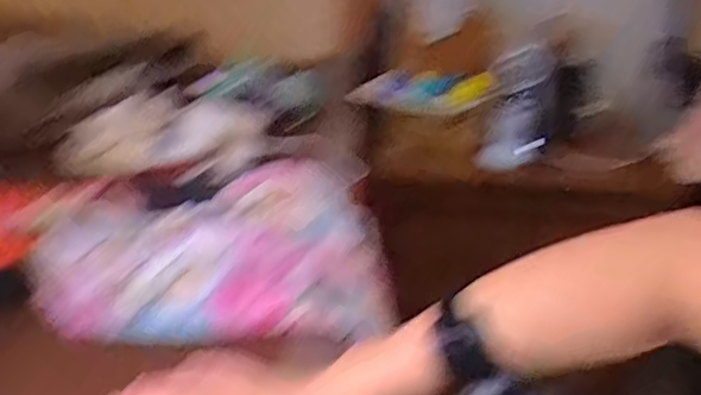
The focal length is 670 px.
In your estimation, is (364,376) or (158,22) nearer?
(364,376)

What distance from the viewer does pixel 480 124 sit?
1.007 meters

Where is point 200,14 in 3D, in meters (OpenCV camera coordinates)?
(-0.318, -0.385, 1.421)

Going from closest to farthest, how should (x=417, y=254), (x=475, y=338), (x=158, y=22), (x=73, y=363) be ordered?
(x=475, y=338)
(x=73, y=363)
(x=417, y=254)
(x=158, y=22)

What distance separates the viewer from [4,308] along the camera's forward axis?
514 mm

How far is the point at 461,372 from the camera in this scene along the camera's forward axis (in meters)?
0.394

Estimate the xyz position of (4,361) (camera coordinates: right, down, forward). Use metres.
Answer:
(-0.242, 0.114, 0.471)

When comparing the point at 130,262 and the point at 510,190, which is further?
the point at 510,190

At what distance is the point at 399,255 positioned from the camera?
111.2 cm

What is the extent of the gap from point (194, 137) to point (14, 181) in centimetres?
20.9

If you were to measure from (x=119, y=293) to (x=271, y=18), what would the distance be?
30.11 inches

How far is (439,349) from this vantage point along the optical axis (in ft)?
1.261

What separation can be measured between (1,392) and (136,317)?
106mm

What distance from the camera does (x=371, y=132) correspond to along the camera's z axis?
112.5cm

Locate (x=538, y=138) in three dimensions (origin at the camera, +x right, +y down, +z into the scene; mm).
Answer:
(282, -88, 1005)

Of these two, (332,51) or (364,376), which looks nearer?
(364,376)

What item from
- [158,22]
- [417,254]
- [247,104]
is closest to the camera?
[247,104]

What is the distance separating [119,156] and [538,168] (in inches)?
23.53

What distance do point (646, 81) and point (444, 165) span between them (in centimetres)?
32.4

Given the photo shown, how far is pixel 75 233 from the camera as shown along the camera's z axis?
0.584 m

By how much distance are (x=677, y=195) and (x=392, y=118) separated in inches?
17.64

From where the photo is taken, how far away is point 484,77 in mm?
1012

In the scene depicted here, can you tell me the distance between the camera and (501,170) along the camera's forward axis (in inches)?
41.25
